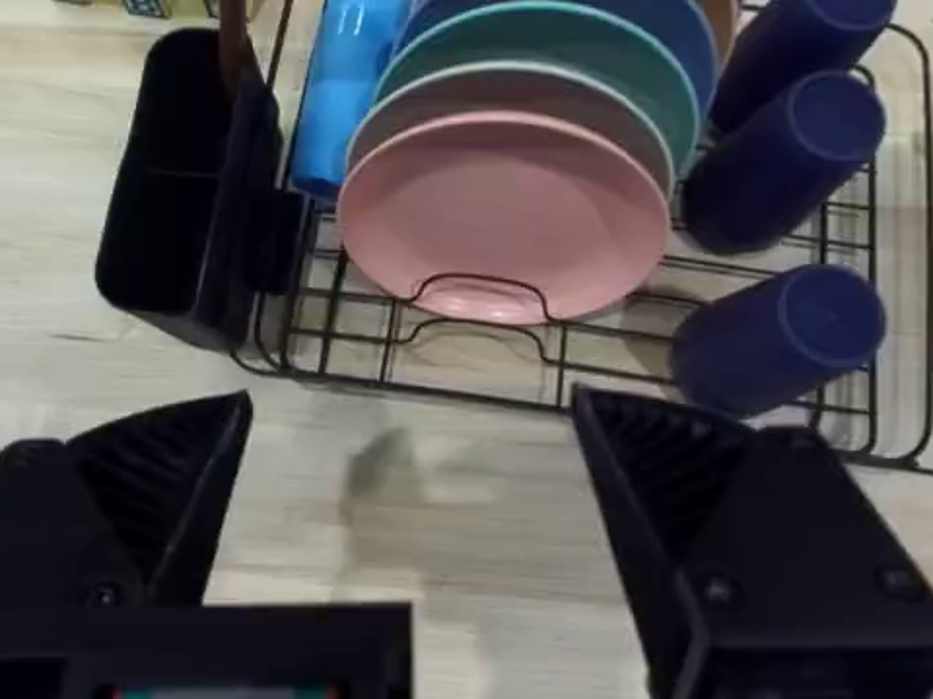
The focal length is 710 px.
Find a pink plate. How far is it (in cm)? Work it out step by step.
Position in the image: (502, 195)
Edges: (339, 217), (667, 217)
Size in pixels = 667 − 339 = 328 px
Real size ≈ 17.1 cm
Distance = focal length × real size / size in pixels = 710 × 17.1 / 328 = 37.0 cm
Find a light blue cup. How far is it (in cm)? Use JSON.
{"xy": [339, 57], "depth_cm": 41.3}
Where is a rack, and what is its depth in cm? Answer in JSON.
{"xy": [346, 338], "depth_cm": 46.0}
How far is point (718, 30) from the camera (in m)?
0.362
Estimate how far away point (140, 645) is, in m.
0.095
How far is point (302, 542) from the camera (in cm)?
43.3
